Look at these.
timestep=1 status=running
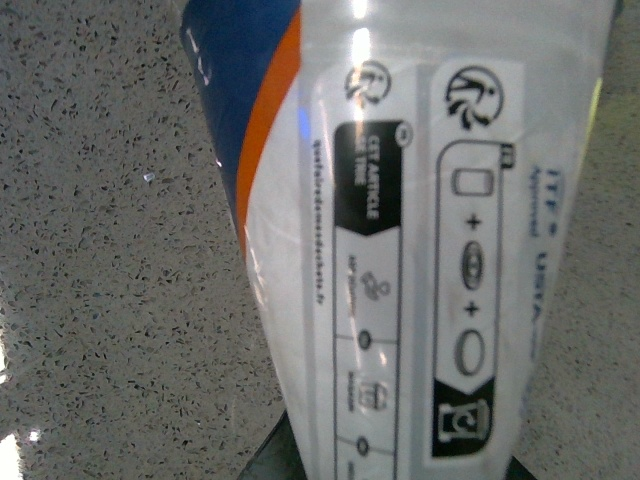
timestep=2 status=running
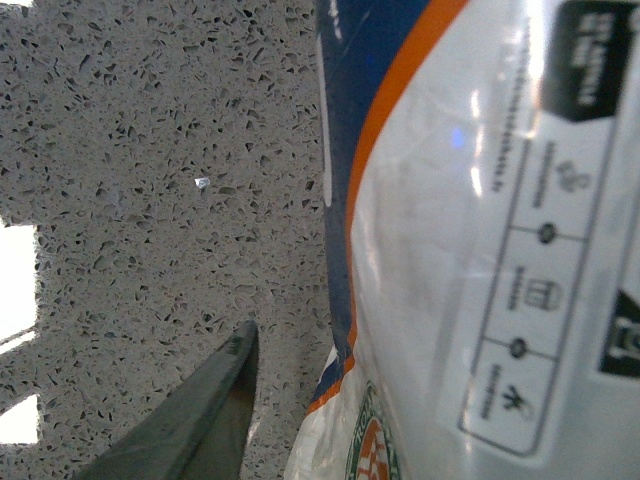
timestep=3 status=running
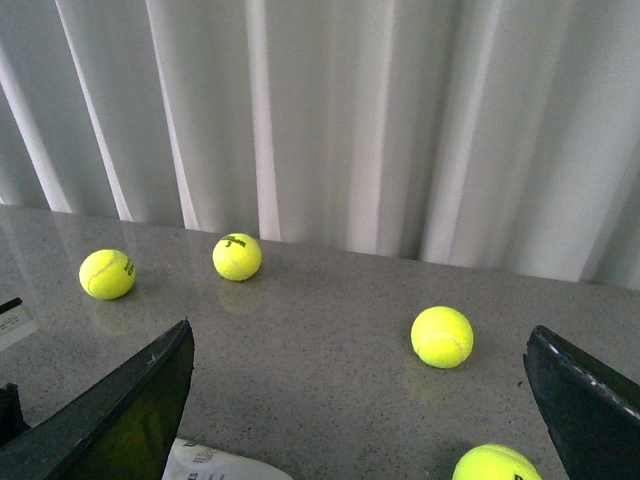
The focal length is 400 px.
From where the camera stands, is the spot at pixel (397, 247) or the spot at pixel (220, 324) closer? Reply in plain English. The spot at pixel (220, 324).
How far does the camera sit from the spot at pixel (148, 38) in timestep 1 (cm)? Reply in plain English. It's about 16.8 cm away.
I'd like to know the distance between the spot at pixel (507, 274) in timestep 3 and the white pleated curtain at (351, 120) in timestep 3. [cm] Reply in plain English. About 34.2 cm apart.
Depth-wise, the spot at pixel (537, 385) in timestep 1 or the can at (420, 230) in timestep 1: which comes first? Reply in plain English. the can at (420, 230) in timestep 1
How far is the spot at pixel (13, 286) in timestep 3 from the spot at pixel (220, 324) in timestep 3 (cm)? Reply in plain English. About 33.0 cm apart.
